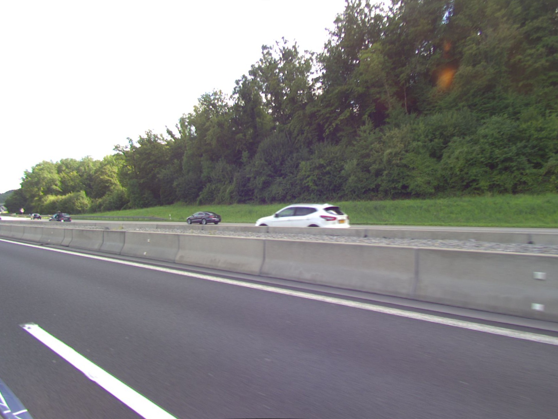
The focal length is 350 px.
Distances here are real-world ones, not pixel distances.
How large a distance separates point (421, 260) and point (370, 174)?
41.9m

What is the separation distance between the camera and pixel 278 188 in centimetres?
5432

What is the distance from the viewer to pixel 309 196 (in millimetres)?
52225

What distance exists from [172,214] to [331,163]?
29.9 metres

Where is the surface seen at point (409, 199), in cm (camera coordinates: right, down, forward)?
(1567, -119, 4221)

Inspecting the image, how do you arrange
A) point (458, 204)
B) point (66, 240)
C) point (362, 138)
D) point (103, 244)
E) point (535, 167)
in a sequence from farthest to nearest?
point (362, 138), point (535, 167), point (458, 204), point (66, 240), point (103, 244)

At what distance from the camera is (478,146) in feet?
124

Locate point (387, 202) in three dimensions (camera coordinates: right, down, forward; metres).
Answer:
(11.93, -0.72, 38.69)

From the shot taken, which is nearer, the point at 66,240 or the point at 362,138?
the point at 66,240

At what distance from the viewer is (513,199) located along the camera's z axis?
30.6 m

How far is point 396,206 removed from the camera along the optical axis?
1413 inches

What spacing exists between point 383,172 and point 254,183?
22.6 m

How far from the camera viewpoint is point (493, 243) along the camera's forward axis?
6.98 meters

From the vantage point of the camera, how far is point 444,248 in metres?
6.59

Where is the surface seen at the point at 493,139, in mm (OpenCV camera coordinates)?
(22493, -7142, 37268)

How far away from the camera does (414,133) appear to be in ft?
140

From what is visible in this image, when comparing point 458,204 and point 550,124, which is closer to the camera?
point 458,204

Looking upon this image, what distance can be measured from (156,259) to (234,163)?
67863 mm

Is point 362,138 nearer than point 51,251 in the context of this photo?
No

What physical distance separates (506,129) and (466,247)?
37.5 metres

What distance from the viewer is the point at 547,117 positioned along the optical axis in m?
40.4

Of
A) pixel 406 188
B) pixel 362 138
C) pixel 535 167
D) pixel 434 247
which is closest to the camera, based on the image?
pixel 434 247

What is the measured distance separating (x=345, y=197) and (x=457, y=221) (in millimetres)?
21206
